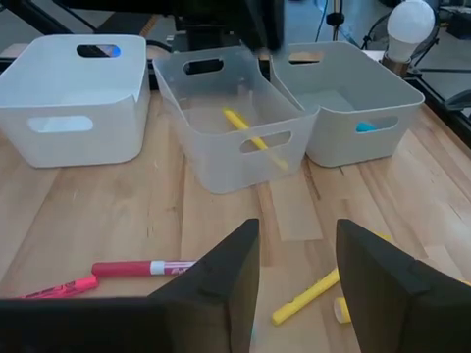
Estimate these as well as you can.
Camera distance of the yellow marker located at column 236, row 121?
0.432 metres.
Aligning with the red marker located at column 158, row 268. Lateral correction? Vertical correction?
Left 0.103 metres and down 0.105 metres.
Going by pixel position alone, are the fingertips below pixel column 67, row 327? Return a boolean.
False.
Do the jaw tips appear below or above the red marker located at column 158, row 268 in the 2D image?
Above.
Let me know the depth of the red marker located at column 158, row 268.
0.262 metres.
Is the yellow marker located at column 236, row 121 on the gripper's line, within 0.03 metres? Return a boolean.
False
